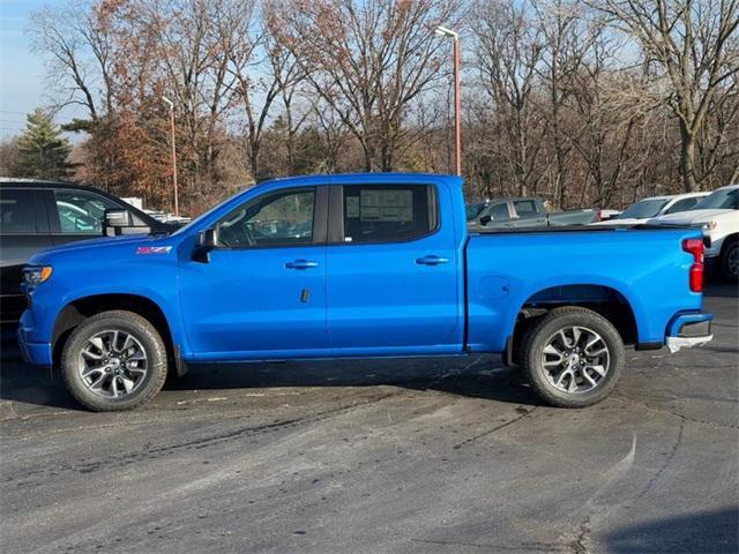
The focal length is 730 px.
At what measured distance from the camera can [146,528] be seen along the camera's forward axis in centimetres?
387

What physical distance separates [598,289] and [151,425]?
3.69 metres

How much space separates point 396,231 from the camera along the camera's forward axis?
5883mm

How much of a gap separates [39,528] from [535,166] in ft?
136

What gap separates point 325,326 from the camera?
5.78m

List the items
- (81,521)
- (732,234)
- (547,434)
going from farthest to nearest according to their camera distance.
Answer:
(732,234), (547,434), (81,521)

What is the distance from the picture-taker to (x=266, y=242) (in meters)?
5.86

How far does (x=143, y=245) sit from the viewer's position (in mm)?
5855

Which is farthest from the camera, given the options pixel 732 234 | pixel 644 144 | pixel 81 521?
pixel 644 144

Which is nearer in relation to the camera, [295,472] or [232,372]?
[295,472]

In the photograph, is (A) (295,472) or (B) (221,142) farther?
(B) (221,142)

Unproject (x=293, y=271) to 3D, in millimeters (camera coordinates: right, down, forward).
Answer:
(-591, -41, 5738)

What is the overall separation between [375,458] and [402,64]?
4097 centimetres

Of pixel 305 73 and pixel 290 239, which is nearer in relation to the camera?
pixel 290 239

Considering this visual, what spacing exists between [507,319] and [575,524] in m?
2.19

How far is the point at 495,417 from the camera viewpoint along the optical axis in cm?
570

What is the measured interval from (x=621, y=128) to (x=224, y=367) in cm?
2480

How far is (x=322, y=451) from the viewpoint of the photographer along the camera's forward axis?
498 centimetres

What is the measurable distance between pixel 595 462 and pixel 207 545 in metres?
2.49

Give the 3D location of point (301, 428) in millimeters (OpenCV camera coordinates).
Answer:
(-503, 1132, 5477)

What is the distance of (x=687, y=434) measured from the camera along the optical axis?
5.22 metres

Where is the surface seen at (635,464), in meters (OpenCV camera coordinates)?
(1.69, 1.19, 4.65)

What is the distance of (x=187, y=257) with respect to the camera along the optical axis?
19.0ft
